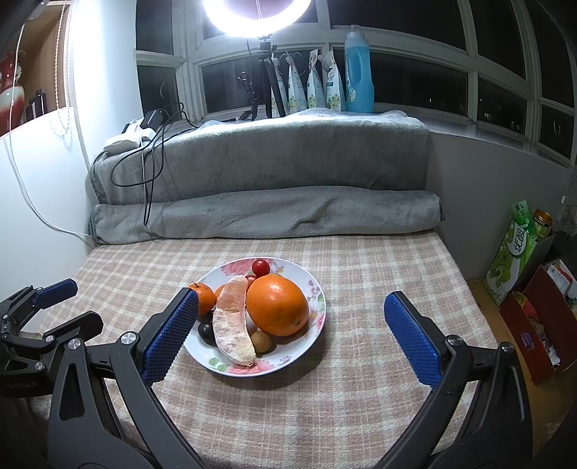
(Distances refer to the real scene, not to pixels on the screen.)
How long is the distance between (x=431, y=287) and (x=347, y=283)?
0.425 ft

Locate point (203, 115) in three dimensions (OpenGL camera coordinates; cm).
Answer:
(-46.2, 64.0, -102.9)

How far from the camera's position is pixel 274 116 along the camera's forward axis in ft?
1.742

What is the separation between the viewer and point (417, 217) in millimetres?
356

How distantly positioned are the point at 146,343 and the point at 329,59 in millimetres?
833

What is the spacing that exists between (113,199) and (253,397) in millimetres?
575

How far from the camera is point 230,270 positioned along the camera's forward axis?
312 millimetres

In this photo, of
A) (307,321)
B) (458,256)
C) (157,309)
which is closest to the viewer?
(307,321)

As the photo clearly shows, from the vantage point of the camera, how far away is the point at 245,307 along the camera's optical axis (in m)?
0.249

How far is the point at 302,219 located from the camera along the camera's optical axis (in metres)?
0.397

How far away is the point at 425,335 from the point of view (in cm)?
7.0

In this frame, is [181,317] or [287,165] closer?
[181,317]

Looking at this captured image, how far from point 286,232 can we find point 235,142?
0.623 ft

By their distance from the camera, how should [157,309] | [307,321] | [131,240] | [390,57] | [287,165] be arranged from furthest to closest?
[390,57] > [131,240] > [287,165] > [157,309] > [307,321]

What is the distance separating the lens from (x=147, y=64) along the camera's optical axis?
58.9 cm

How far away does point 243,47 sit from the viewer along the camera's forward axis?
2.600ft

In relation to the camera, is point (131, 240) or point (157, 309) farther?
point (131, 240)

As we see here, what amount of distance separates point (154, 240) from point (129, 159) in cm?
19.9

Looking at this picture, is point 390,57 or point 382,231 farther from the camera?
point 390,57

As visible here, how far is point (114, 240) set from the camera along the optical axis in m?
0.438

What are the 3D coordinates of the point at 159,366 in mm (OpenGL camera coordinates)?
(-49, -51, -64)

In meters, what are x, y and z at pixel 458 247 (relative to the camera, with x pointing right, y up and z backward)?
(0.442, -0.038, -0.458)

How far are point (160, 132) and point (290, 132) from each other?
12.00 inches
